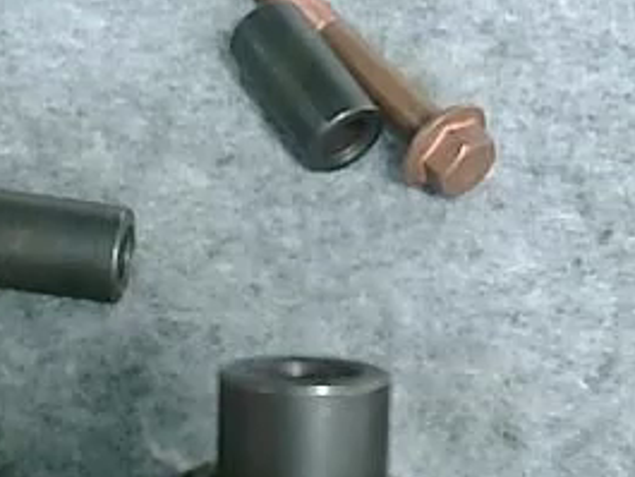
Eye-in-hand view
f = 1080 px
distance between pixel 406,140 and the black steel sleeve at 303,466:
11.4 centimeters
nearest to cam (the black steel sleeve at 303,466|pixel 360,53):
The black steel sleeve at 303,466
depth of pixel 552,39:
24.8 centimeters
